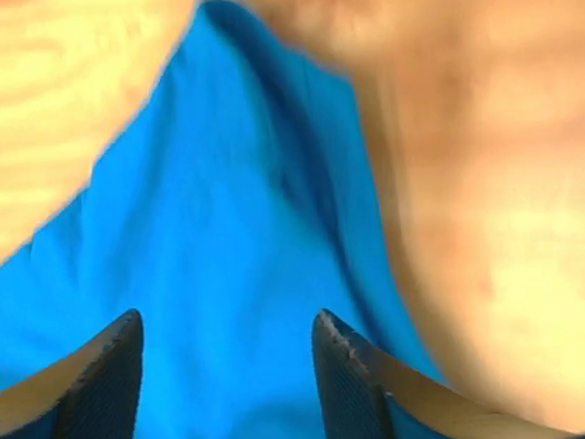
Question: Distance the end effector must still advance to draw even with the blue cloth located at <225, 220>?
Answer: 0.079 m along the approach axis.

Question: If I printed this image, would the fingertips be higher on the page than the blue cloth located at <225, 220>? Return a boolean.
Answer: False.

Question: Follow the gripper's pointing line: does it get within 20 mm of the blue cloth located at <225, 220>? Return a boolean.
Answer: false

